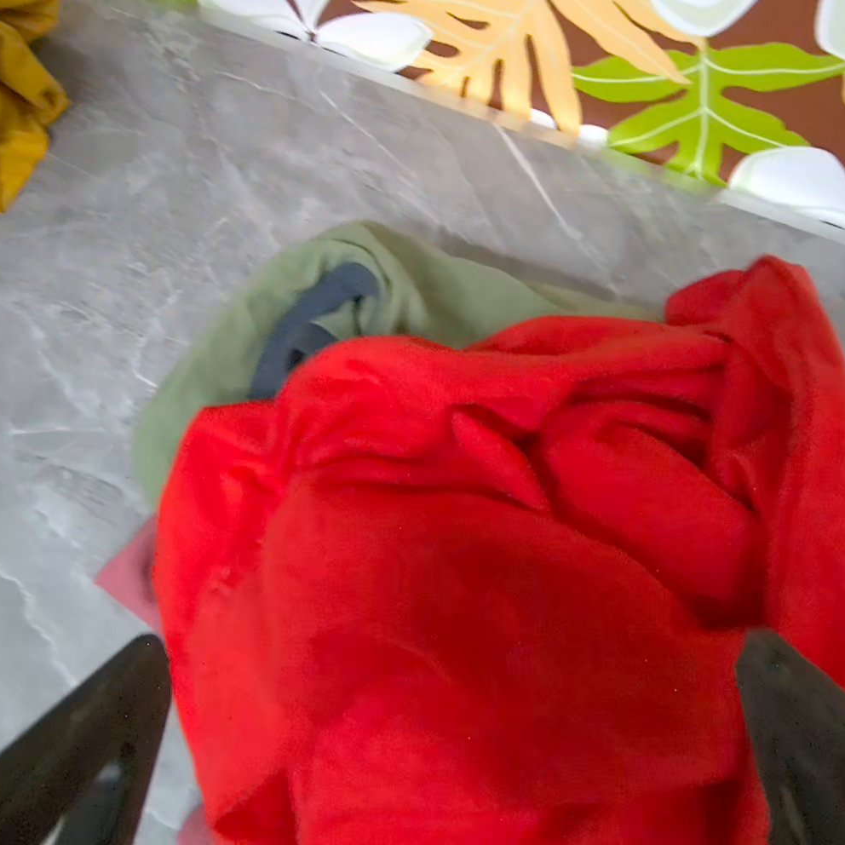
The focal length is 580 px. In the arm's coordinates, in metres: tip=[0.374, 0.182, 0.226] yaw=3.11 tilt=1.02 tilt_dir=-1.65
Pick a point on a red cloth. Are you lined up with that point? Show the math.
Red cloth: at (475, 537)
Where the gripper would land, going straight down: (420, 689)
Error right in the picture ≈ 0.013 m
Error up in the picture ≈ 0.032 m
Picture right, in the arm's axes = (cos(yaw), sin(yaw)) = (cos(3.11), sin(3.11)) = (-1.000, 0.032)
Picture up, in the arm's axes = (-sin(yaw), cos(yaw)) = (-0.032, -1.000)
Move = error right * picture right + error up * picture up = 0.013 * (-1.000, 0.032) + 0.032 * (-0.032, -1.000) = (-0.014, -0.032) m
Target = tip + move = (0.374, 0.182) + (-0.014, -0.032) = (0.360, 0.150) m
Distance to move = sqrt((-0.014)^2 + (-0.032)^2) = 0.035 m
Lined up (within 0.02 m)? 0.035 >= 0.02, so no
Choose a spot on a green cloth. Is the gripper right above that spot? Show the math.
Green cloth: at (431, 290)
Where the gripper would land, going straight down: (420, 689)
Error right in the picture ≈ 0.003 m
Error up in the picture ≈ 0.142 m
Picture right, in the arm's axes = (cos(yaw), sin(yaw)) = (cos(3.11), sin(3.11)) = (-1.000, 0.032)
Picture up, in the arm's axes = (-sin(yaw), cos(yaw)) = (-0.032, -1.000)
Move = error right * picture right + error up * picture up = 0.003 * (-1.000, 0.032) + 0.142 * (-0.032, -1.000) = (-0.008, -0.142) m
Target = tip + move = (0.374, 0.182) + (-0.008, -0.142) = (0.366, 0.040) m
Distance to move = sqrt((-0.008)^2 + (-0.142)^2) = 0.142 m
Lined up (within 0.02 m)? 0.142 >= 0.02, so no
